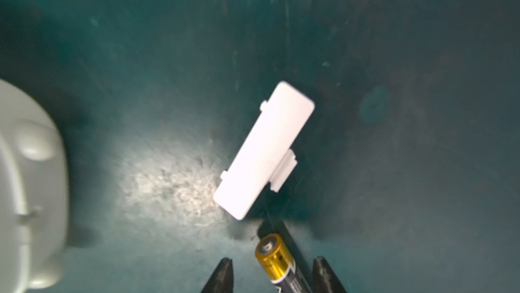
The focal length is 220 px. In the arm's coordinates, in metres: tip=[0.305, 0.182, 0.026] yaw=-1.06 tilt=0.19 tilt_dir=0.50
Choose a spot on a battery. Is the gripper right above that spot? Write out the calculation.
Battery: at (273, 255)
Spot straight below the gripper: (266, 267)
Gap right in the image ~ 0.003 m
Gap up in the image ~ 0.005 m
Image right, in the arm's axes = (cos(yaw), sin(yaw)) = (cos(-1.06), sin(-1.06)) = (0.489, -0.872)
Image up, in the arm's axes = (-sin(yaw), cos(yaw)) = (0.872, 0.489)
Move = gap right * image right + gap up * image up = 0.003 * (0.489, -0.872) + 0.005 * (0.872, 0.489) = (0.006, 0.000) m
Target = tip + move = (0.305, 0.182) + (0.006, 0.000) = (0.311, 0.182) m
Length of the move = sqrt(0.006**2 + 0.000**2) = 0.006 m
Lined up (within 0.02 m)? 0.006 < 0.02, so yes
